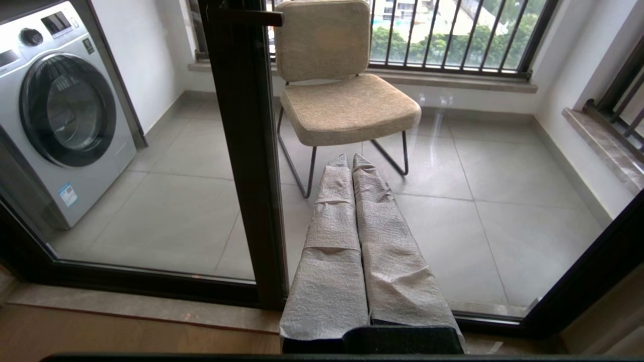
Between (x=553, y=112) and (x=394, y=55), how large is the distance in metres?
1.045

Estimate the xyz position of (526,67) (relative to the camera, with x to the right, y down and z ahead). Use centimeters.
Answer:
(131.2, -83.3, 212.9)

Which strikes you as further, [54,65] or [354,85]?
[354,85]

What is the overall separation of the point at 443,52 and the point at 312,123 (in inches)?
48.20

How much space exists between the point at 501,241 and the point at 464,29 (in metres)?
1.346

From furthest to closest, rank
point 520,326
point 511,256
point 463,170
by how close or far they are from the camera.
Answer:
1. point 463,170
2. point 511,256
3. point 520,326

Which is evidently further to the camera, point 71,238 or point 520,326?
point 71,238

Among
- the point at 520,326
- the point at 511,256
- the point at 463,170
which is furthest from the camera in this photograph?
the point at 463,170

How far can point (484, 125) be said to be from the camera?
2.163 m

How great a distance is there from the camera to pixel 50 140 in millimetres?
1315

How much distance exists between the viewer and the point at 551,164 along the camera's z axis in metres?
1.903

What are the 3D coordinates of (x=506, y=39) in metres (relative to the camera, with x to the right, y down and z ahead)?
(1.141, -0.977, 2.054)

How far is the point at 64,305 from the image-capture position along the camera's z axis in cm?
124.8

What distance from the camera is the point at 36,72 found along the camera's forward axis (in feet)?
4.035

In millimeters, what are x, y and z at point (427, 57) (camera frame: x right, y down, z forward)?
(681, -911, 2169)

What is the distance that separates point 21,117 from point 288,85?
45.08 inches

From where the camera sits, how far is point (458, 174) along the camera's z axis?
1.847m

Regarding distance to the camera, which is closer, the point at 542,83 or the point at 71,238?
the point at 71,238

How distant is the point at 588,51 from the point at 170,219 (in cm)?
236.5

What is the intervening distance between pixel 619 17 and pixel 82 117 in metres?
2.484

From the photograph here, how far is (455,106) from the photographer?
2.231 m

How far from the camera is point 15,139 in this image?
46.81 inches

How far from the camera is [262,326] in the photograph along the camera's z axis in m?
1.213
